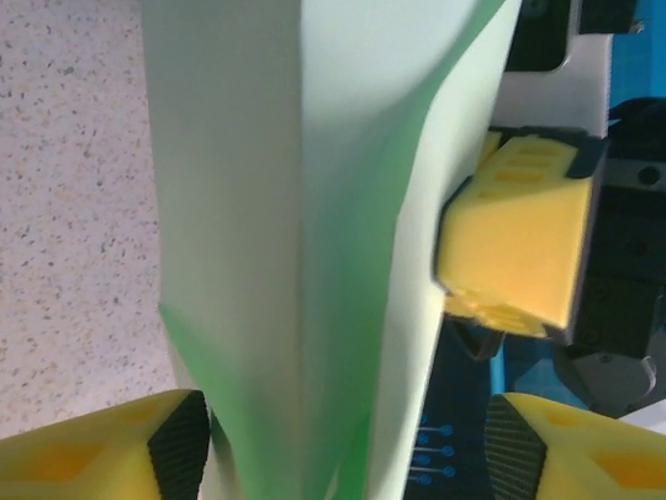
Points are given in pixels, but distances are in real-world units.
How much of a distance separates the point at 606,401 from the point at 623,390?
0.033 feet

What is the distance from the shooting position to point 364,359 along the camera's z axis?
0.281 feet

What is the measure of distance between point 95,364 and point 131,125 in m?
0.14

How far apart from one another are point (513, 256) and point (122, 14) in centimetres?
29.3

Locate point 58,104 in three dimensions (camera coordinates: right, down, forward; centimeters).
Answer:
(-14.2, -7.6, 24.7)

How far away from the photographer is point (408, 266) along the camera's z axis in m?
0.09

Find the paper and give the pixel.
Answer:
(304,189)

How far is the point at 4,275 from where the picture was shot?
0.22 m

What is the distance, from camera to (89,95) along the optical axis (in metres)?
0.27

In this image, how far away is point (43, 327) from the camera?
23.7 centimetres

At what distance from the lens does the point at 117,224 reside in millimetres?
286

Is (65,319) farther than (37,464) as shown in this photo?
Yes

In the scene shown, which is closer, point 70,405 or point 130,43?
point 70,405

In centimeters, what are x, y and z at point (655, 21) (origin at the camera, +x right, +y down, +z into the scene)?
(37.9, -26.8, 54.5)

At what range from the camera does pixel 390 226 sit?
8.4 centimetres

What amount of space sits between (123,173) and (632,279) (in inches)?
10.57

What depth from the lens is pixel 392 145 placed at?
8.3 centimetres

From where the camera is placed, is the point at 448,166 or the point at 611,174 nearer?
the point at 448,166
